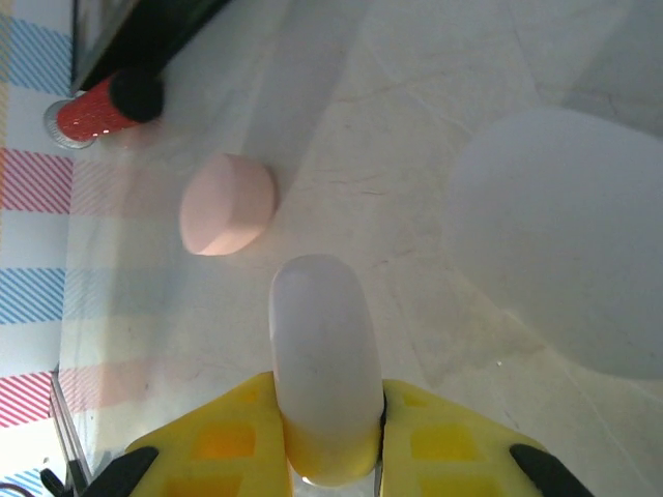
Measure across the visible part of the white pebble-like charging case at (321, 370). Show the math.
Actual span ≈ 1.9 cm
Endpoints: (274, 378), (378, 361)
Apparent span = √((378 − 274)² + (378 − 361)²) = 105 px
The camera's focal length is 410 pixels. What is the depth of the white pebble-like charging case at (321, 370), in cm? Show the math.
Distance from the camera = focal length × actual span ÷ apparent span = 410 × 1.9 ÷ 105 = 7.4 cm
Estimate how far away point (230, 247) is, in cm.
19.7
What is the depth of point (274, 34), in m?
0.196
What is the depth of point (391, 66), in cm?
14.0
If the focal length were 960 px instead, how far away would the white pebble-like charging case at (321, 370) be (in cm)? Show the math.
Distance from the camera = focal length × actual span ÷ apparent span = 960 × 1.9 ÷ 105 = 17.4 cm
